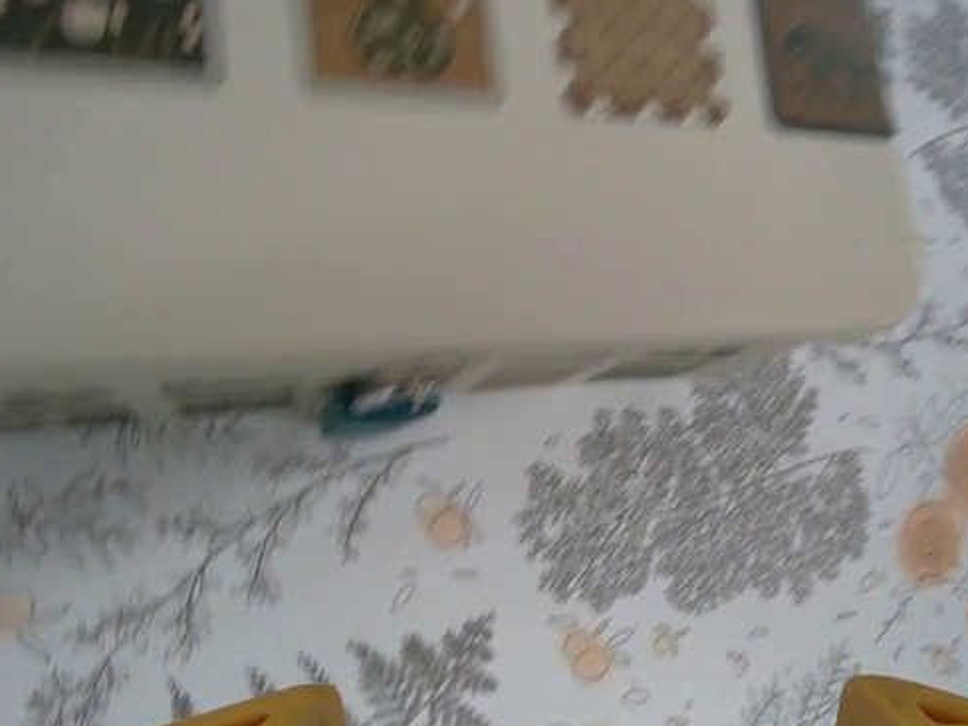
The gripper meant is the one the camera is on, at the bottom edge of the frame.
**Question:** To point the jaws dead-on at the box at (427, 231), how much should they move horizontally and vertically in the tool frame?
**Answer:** 30mm left, then 43mm up

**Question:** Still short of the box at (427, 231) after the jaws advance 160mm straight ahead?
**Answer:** no

